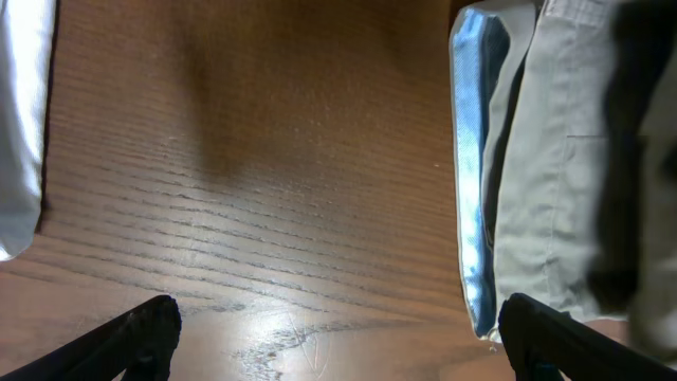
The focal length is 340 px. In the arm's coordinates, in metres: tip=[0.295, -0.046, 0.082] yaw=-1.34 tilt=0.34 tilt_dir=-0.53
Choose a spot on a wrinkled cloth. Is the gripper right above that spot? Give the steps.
Wrinkled cloth: at (32, 56)
Where the gripper would land: (297, 217)
Gap right in the image ≈ -0.110 m
Gap up in the image ≈ 0.077 m
Image right, in the arm's axes = (cos(yaw), sin(yaw)) = (cos(-1.34), sin(-1.34)) = (0.229, -0.973)
Image up, in the arm's axes = (-sin(yaw), cos(yaw)) = (0.973, 0.229)
Move = gap right × image right + gap up × image up = -0.110 × (0.229, -0.973) + 0.077 × (0.973, 0.229) = (0.050, 0.125) m
Goal = tip + move = (0.295, -0.046) + (0.050, 0.125) = (0.345, 0.079) m
Length of the move = √(0.050² + 0.125²) = 0.135 m
Lined up (within 0.02 m)? 0.135 ≥ 0.02, so no
